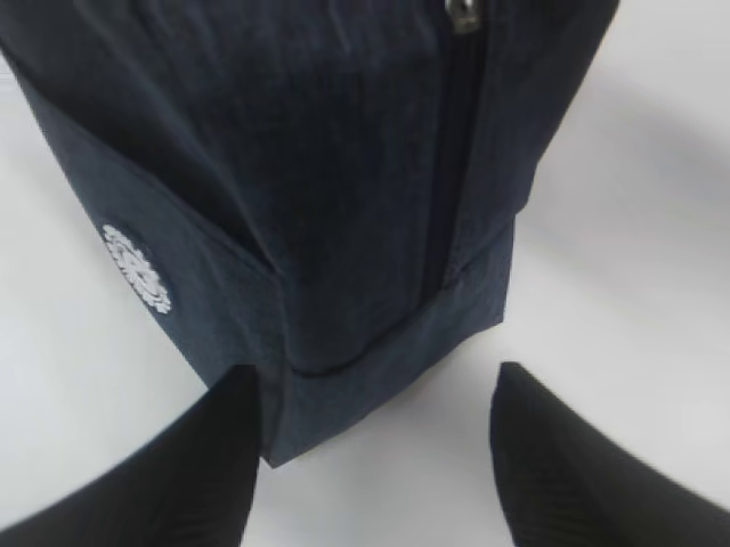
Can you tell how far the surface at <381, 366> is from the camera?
5.4 in
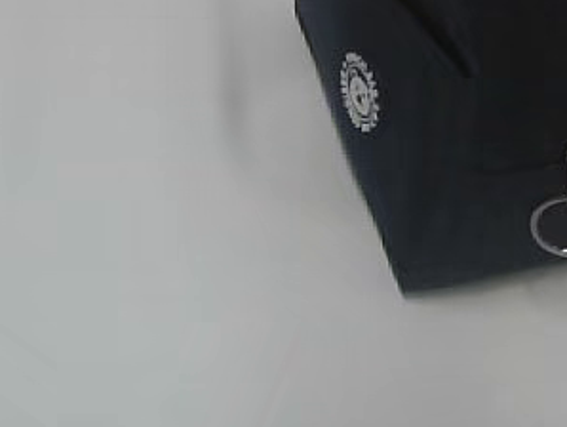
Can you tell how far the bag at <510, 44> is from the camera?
12.5 in
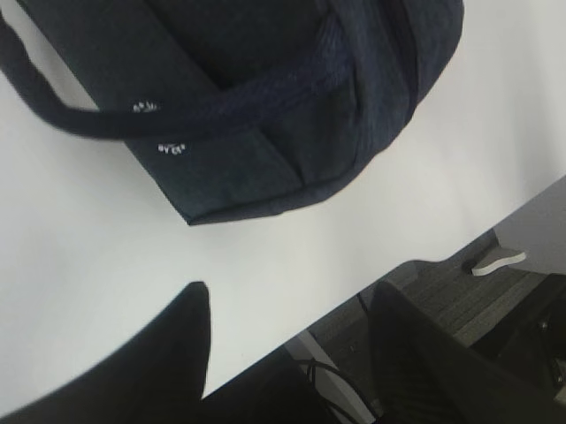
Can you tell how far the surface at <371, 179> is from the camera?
14.6 in
